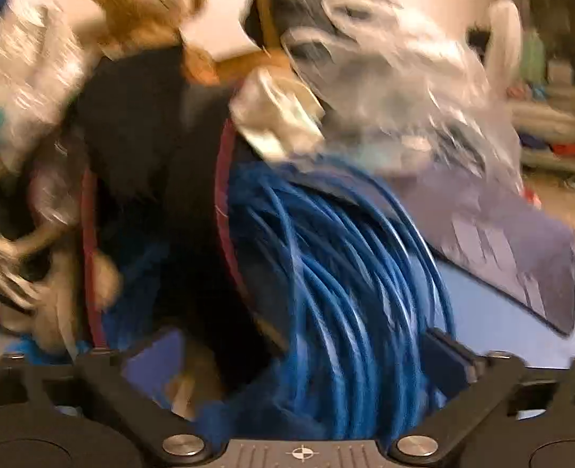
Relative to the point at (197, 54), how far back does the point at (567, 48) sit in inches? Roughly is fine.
94 in
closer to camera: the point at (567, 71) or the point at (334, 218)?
the point at (334, 218)
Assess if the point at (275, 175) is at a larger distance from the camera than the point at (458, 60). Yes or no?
no
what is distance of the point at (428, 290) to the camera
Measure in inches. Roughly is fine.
8 in
